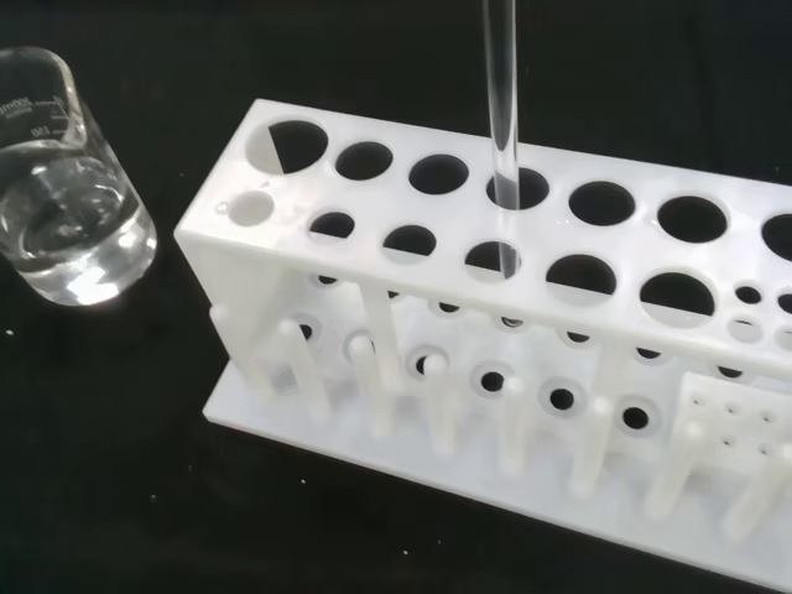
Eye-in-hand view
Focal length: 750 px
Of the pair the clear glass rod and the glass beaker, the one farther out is the glass beaker.
